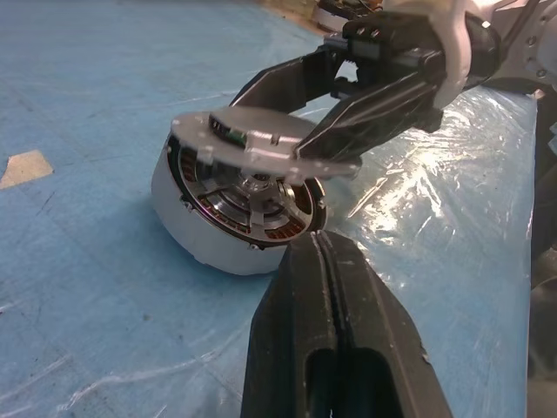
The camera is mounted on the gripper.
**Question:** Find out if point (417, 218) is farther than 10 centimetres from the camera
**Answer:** Yes

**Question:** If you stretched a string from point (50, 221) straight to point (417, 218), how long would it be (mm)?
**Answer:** About 246 millimetres

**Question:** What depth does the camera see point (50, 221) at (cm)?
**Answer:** About 17.1 centimetres

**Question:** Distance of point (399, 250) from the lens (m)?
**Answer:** About 0.236 metres

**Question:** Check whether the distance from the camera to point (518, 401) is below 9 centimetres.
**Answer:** No

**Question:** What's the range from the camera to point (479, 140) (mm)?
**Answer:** About 463 millimetres

